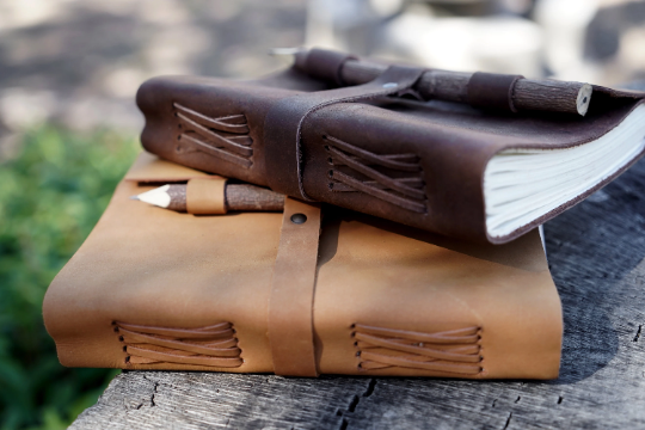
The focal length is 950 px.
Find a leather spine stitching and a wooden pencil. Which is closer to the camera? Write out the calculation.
Leather spine stitching: at (419, 349), depth ~ 31.2 cm
Wooden pencil: at (231, 197), depth ~ 36.8 cm
Depths: 31.2 < 36.8
Answer: leather spine stitching
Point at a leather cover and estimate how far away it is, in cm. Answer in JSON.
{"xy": [341, 313], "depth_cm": 31.1}
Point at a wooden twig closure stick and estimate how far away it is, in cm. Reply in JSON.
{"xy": [460, 86], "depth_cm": 37.4}
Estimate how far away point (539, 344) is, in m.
0.305
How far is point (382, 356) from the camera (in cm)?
31.6
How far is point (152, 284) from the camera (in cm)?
32.8
